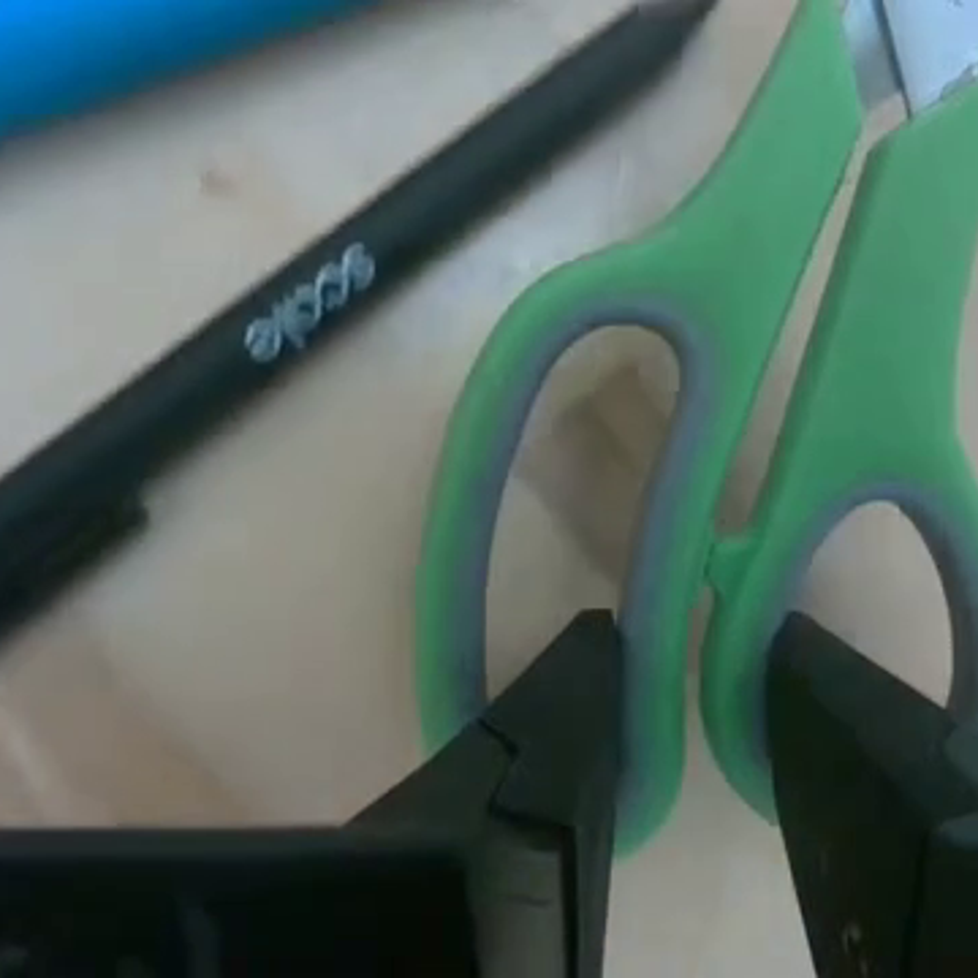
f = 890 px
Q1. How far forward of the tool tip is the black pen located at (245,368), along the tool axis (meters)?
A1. 0.010 m

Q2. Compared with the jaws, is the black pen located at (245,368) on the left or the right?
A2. left

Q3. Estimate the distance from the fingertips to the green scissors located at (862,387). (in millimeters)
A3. 38 mm

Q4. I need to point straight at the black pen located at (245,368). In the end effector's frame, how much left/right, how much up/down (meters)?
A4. 0.053 m to the left, 0.032 m up

